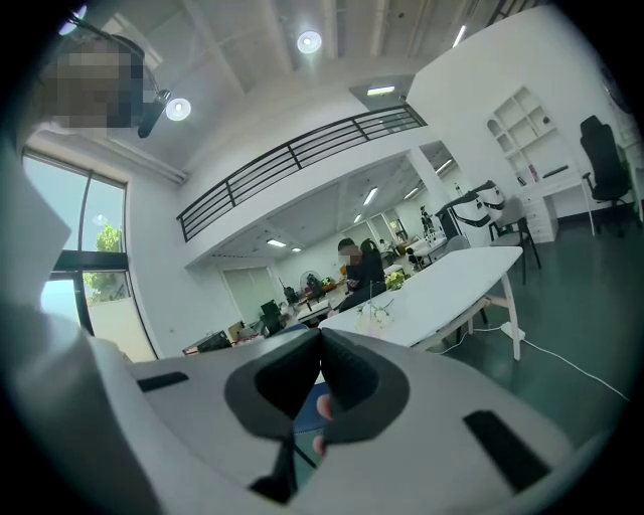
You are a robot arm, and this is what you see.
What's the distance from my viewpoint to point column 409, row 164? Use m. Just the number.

3.26

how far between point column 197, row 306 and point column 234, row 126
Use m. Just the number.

4.26

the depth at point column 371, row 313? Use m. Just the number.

0.60

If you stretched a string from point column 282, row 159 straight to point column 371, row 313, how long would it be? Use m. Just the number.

3.17

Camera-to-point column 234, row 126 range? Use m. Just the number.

2.72

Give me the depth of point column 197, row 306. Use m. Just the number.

2.57

